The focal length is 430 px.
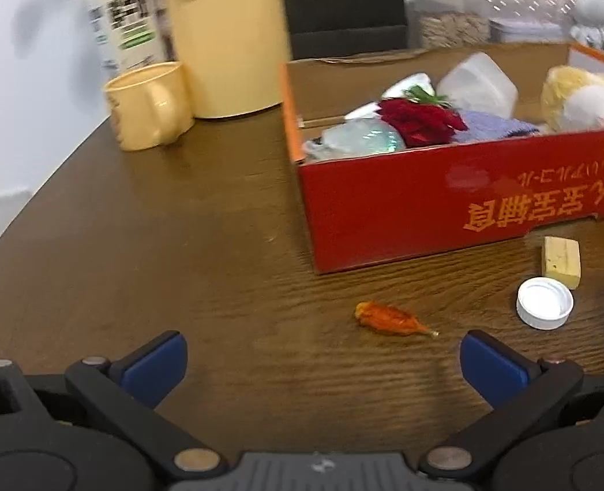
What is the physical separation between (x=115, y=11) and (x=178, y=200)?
326 mm

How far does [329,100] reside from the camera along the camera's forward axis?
0.41 metres

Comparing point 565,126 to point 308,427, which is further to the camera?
point 565,126

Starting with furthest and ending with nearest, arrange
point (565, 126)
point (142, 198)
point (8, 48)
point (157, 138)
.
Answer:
point (8, 48) > point (157, 138) > point (142, 198) > point (565, 126)

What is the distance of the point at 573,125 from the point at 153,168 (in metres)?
0.38

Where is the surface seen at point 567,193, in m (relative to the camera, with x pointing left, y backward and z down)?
(-0.158, -0.221, -0.030)

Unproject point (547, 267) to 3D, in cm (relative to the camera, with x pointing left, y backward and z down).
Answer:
(-13.1, -20.4, 1.3)

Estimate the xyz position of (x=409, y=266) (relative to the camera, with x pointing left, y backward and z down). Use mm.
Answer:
(-61, -240, 12)

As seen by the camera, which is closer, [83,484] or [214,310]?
[83,484]

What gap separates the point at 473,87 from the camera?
0.33 m

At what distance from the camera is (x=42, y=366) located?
21.8 centimetres

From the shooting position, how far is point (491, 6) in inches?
22.19

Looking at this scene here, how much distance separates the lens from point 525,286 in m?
0.20

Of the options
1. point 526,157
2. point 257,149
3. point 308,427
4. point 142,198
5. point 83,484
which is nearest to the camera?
point 83,484

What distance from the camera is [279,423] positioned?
176 millimetres

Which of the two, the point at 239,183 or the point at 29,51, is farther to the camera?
the point at 29,51

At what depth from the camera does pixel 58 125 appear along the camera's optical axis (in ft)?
2.46

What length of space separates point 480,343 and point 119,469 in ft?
0.35

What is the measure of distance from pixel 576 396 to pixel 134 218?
330 mm

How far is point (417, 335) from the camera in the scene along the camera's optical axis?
7.93 inches

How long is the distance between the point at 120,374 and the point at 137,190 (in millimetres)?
303

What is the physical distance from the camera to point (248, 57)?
448 mm

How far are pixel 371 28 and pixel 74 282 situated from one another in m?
0.49
